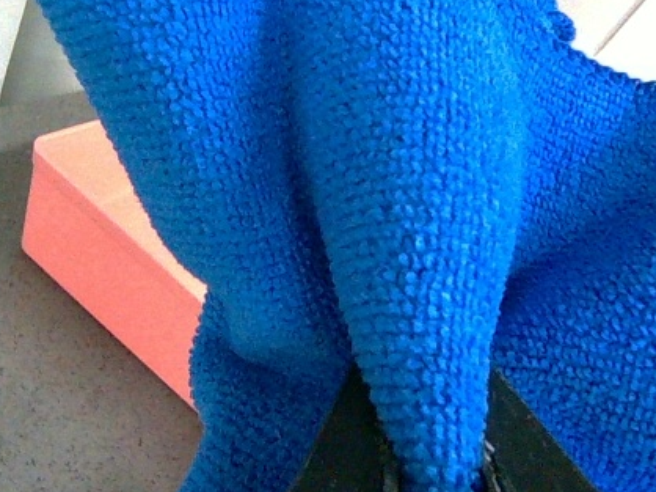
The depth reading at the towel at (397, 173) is 7.5cm.
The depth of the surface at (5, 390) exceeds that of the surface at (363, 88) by 31.7cm.
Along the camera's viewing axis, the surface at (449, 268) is 7.3cm out.
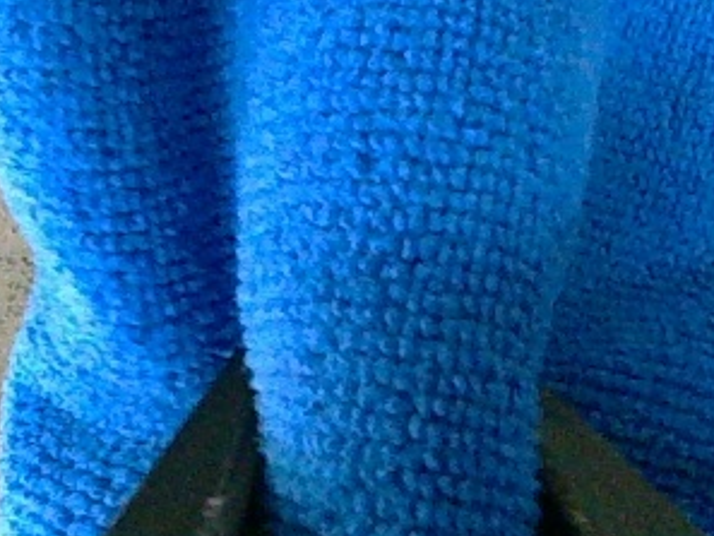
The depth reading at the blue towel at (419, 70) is 7.7cm.
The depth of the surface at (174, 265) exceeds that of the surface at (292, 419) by 2.0cm.
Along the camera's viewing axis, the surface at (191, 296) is 9.7cm out.
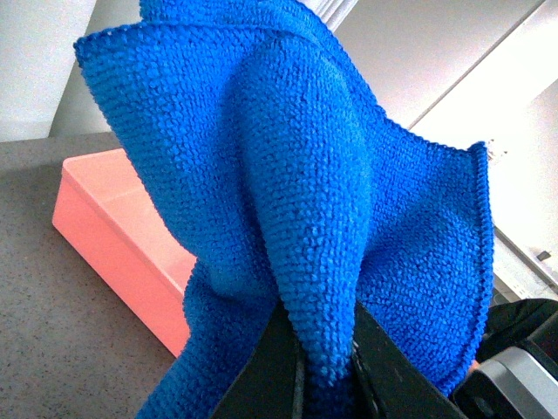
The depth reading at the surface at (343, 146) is 8.4cm.
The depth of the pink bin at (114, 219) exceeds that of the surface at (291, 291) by 30.5cm.
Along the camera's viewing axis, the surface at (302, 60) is 9.3cm out.
